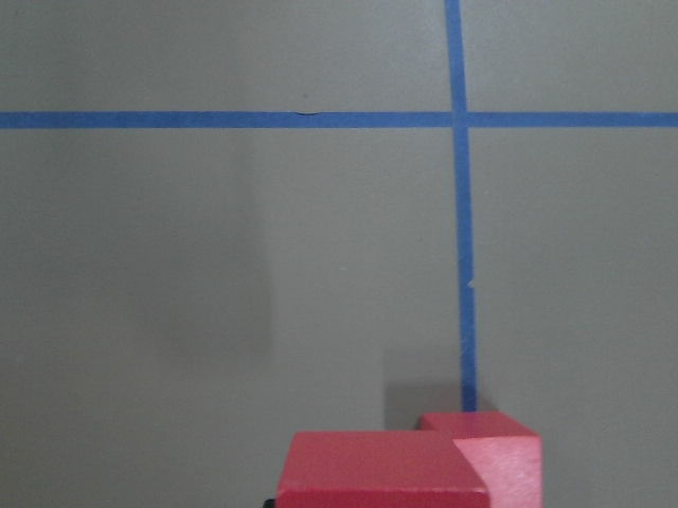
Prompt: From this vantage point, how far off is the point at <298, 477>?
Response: 13.0cm

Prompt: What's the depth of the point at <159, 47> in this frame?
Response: 29.7cm

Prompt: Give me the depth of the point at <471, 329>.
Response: 30.3cm

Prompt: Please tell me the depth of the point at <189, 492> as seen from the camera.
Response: 28.3cm

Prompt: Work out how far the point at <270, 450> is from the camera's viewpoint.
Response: 28.8cm

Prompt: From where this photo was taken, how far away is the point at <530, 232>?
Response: 31.0cm

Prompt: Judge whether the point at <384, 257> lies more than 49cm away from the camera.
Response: No

